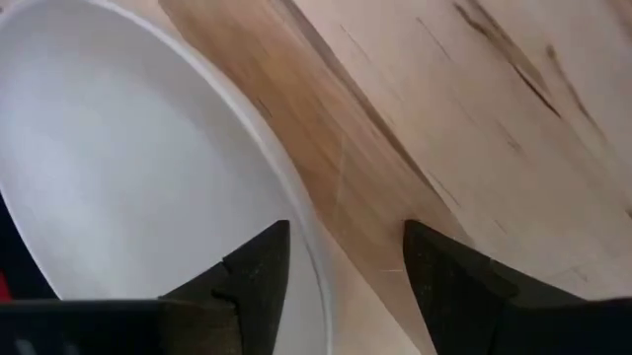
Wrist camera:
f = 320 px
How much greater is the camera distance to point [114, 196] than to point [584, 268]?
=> Roughly 0.072 m
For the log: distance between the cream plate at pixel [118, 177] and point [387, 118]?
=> Roughly 0.127 m
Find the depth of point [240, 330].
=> Roughly 0.060 m
